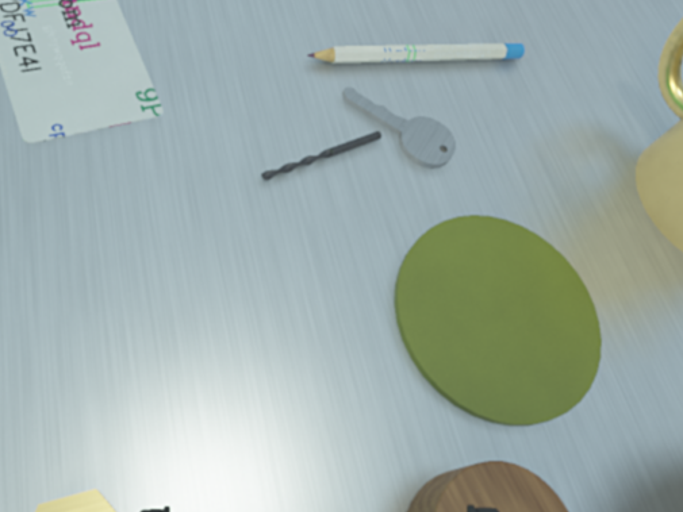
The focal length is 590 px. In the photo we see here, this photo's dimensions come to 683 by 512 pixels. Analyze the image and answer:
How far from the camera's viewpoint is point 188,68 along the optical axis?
0.830 ft

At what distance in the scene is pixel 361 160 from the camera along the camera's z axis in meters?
0.256

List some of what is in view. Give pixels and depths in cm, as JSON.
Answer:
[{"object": "coaster", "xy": [498, 320], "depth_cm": 23.4}, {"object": "cylinder", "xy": [491, 488], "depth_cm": 18.4}, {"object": "key", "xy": [413, 133], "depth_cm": 26.6}, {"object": "pencil", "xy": [419, 53], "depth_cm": 28.5}, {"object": "card", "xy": [66, 54], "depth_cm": 23.8}]

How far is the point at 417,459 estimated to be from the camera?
0.206 metres

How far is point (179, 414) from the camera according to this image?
192mm

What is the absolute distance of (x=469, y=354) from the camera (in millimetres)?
225

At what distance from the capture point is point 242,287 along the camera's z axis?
21.6 centimetres

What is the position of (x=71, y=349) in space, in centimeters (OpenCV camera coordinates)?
(-8.8, 3.0, 19.1)

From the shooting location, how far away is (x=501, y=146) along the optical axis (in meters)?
0.281

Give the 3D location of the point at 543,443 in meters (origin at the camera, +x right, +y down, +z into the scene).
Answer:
(0.073, 0.068, 0.221)

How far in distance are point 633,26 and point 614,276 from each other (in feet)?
0.575

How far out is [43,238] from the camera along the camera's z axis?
0.204 meters

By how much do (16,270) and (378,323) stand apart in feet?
0.420
